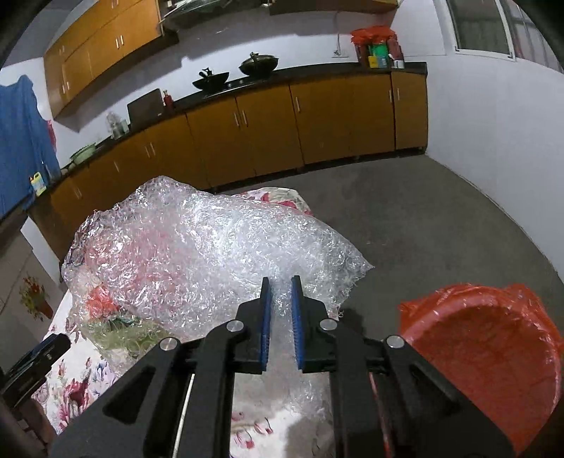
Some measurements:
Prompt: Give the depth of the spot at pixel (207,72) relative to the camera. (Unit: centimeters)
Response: ~130.0 centimeters.

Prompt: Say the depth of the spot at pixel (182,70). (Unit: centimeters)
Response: ~146.9 centimeters.

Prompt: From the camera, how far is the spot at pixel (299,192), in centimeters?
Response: ~143.7 centimeters.

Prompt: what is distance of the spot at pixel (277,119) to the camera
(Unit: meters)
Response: ~1.391 meters.

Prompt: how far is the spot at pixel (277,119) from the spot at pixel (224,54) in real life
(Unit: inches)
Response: ~37.1 inches.

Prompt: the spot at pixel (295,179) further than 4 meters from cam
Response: No.

